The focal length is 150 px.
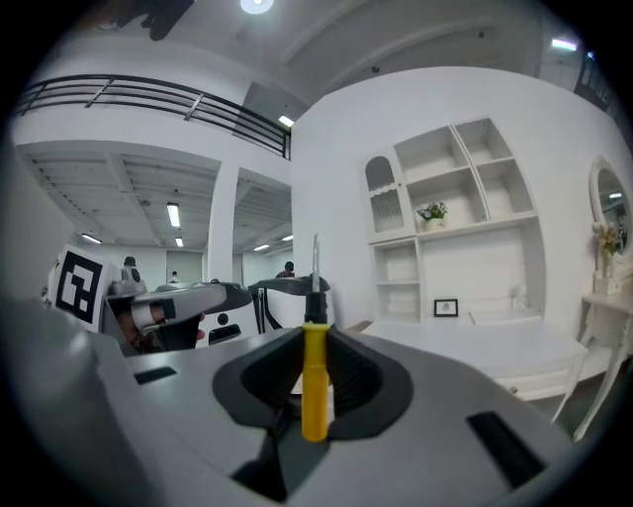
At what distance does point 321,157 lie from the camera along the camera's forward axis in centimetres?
160.3

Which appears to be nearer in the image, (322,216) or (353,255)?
(353,255)

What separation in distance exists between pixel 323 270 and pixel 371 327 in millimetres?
805

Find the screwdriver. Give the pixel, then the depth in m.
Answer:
(314,380), 0.096 m

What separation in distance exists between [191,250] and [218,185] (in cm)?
462.5

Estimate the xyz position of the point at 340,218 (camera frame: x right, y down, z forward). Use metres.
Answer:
(0.207, -0.347, 1.396)

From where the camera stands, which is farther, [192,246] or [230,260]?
[192,246]

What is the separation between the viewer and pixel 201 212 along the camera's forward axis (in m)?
2.707

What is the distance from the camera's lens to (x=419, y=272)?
0.721 meters

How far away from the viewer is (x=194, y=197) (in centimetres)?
216.4

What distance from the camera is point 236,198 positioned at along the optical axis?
2233mm

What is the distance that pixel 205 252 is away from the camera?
4717 millimetres

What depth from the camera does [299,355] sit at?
0.097 meters

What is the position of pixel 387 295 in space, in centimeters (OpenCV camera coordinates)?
(49.2, 29.6, 100.6)

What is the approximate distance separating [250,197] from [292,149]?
1.123m

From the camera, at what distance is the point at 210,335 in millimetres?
519

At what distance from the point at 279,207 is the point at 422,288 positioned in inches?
115.54
